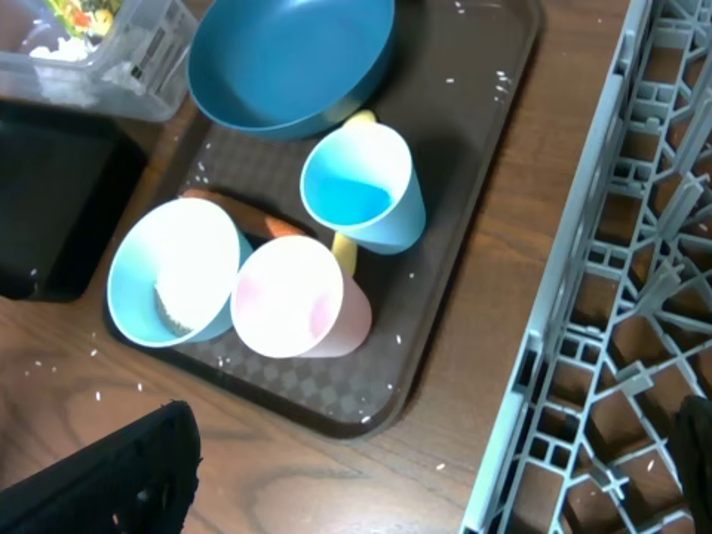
Input: What's the along-axis gap between the gripper tips and the light blue cup located at (184, 242)?
Output: 307 millimetres
Input: how much to nudge the hand left or right for the light blue cup located at (184, 242)
Output: 208 millimetres left
Input: To grab the pink cup located at (300, 301), do I steer left or right?
Output: Left
